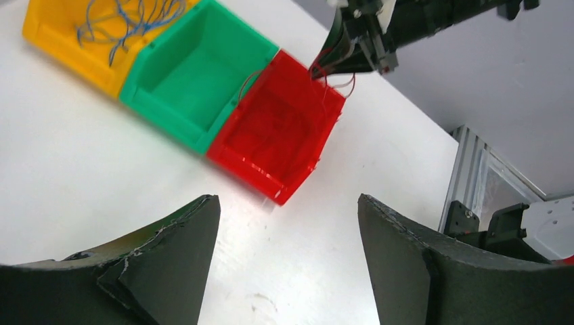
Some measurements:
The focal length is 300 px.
Moving forward 50 centimeters along where it's aimed, does the hand stay short of the yellow bin located at <54, 19>? Write 1 for yes and 0 for no.
Answer: 0
Does the end effector have to travel left to line up with the yellow bin located at <54, 19>? Write 1 for yes and 0 for no.
Answer: 1
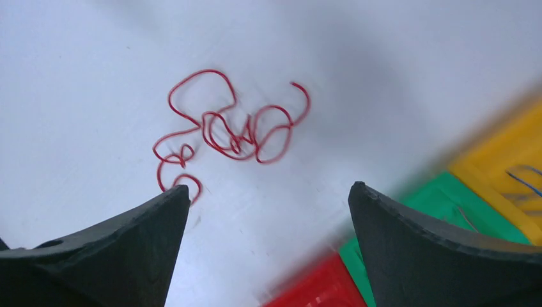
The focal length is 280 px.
Moving forward 9 centimeters along where it's aimed, does the hand stay short of the yellow bin located at <505, 158>? Write 1 for yes and 0 for no.
Answer: 0
Does the end effector have to travel left to line up with the yellow bin located at <505, 158>? Write 1 for yes and 0 for no.
Answer: 0
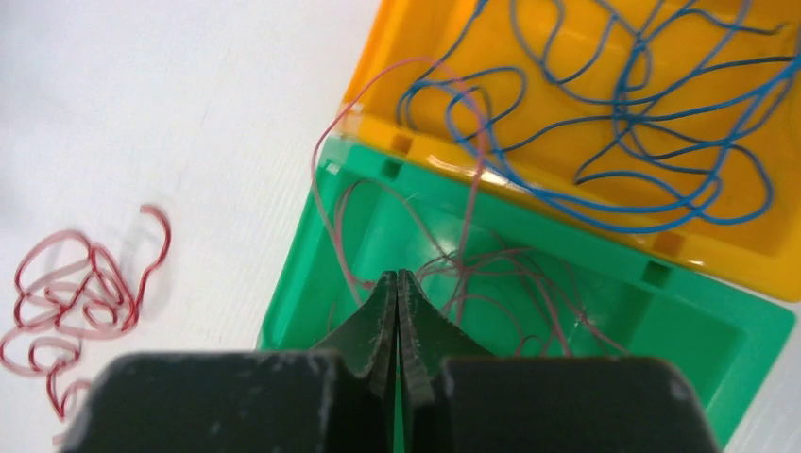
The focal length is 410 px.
Does the end effector have to travel left to line up with the yellow bin located at <746, 252>? Write 1 for yes and 0 for no.
Answer: 0
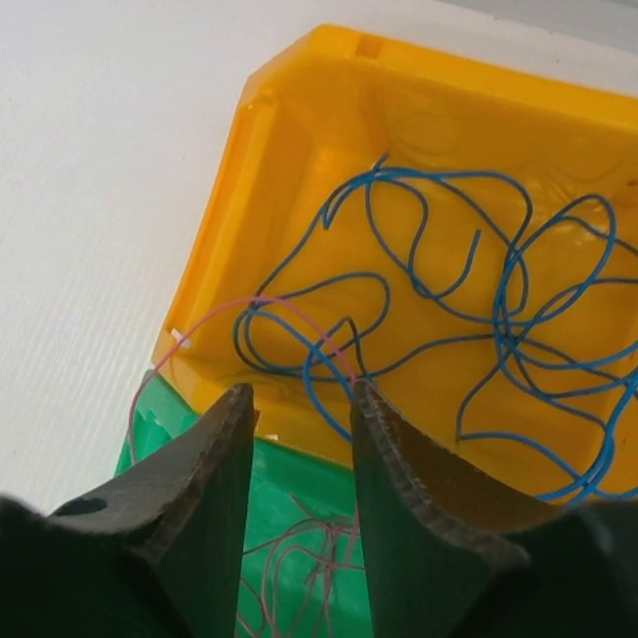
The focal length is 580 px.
Does the end effector have to travel left to line up with the yellow bin located at <362, 96>? Write 1 for yes and 0 for no.
Answer: 0
